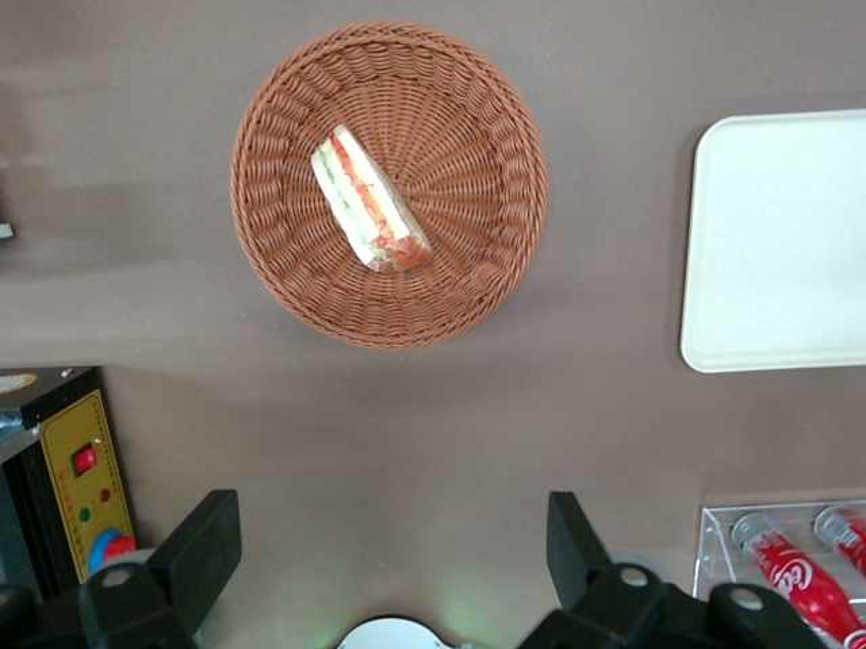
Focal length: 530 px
**Question:** Would you disagree or agree with calling it a mistake to say the sandwich is left of the gripper from the camera's view?
**Answer:** Disagree.

**Question:** Suppose a robot must pull the basket at (291, 258), not push it, so it ends up further off-centre in the image. Which side of the basket at (291, 258) should the gripper hold, right or left?
**Answer:** Left.

